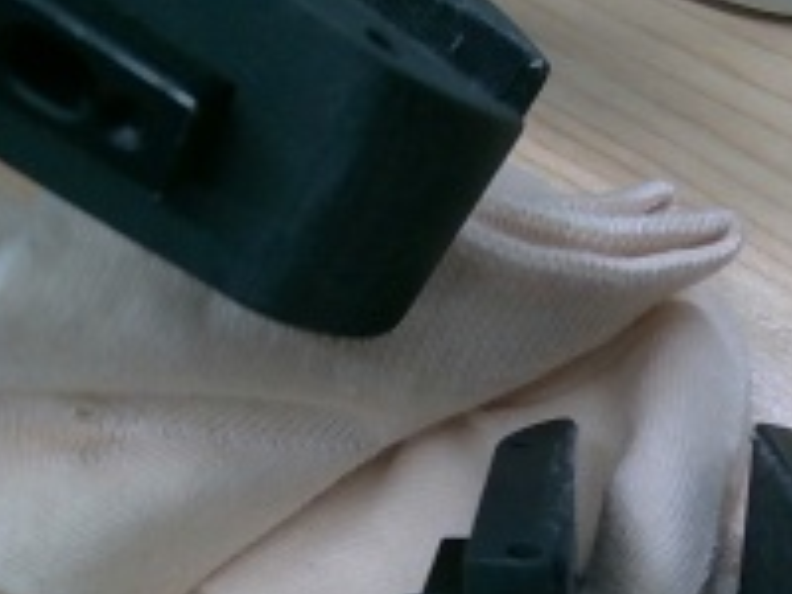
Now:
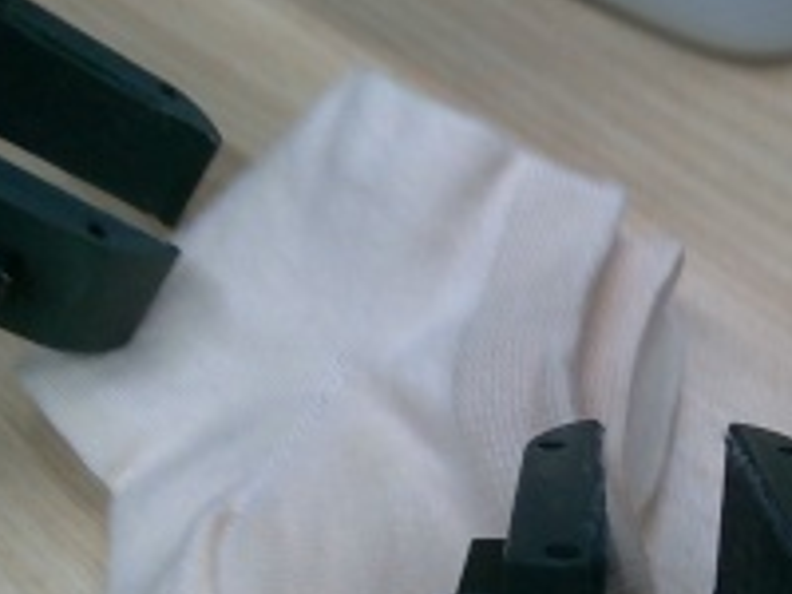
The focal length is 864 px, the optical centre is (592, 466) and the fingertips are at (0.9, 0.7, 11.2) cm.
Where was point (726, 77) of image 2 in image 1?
[782, 39]
